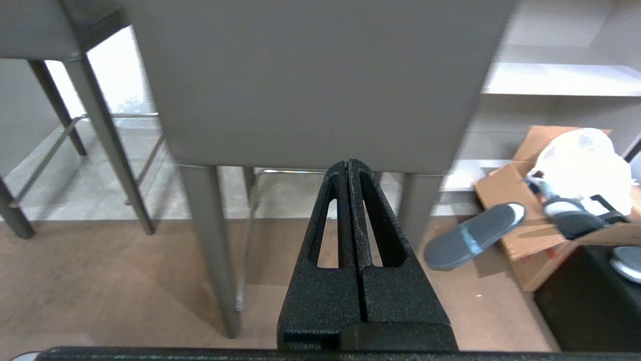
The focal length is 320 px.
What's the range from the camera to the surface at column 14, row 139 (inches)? Maybe 45.9 in.
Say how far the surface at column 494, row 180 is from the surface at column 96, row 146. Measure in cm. My estimate is 147.2 cm.
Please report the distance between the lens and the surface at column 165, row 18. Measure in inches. Looks like 11.0 in.
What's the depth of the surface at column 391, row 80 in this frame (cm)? 33.1 cm.
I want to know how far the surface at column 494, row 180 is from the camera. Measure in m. 0.990 m, roughly.
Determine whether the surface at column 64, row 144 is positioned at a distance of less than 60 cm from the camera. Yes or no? No.
